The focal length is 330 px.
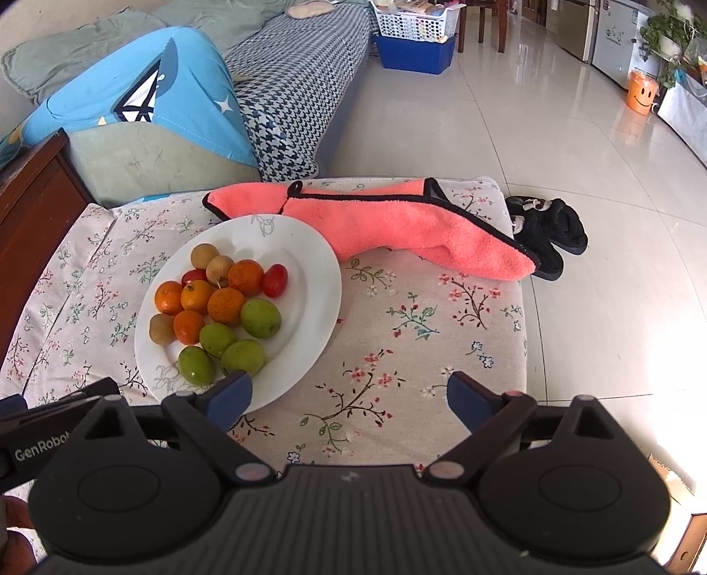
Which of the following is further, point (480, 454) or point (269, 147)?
point (269, 147)

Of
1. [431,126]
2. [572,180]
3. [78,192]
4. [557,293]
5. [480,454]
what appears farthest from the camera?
[431,126]

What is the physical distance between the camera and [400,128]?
102.1cm

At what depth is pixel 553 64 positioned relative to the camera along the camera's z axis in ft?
4.92

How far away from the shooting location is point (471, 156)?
0.89 meters

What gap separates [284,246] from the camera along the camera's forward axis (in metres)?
0.30

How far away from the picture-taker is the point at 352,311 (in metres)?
0.27

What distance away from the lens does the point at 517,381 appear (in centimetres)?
21.9

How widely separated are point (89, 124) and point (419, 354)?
0.52 meters

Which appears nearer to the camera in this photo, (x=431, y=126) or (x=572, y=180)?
(x=572, y=180)

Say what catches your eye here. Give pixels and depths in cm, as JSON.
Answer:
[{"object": "sofa", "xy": [287, 89], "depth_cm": 53.7}, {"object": "white plate", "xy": [309, 274], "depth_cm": 27.4}, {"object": "pink towel", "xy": [398, 221], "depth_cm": 26.3}]

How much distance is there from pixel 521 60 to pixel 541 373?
2086mm

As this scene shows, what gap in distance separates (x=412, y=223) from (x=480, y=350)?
0.12 meters

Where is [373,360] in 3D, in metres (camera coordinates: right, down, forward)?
(0.019, 0.046, 0.243)

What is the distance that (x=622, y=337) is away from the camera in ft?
1.72

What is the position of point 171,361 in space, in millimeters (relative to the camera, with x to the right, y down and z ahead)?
(-153, 55, 252)

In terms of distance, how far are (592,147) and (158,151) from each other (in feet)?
4.50

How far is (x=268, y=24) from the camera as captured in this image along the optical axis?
39.80 inches
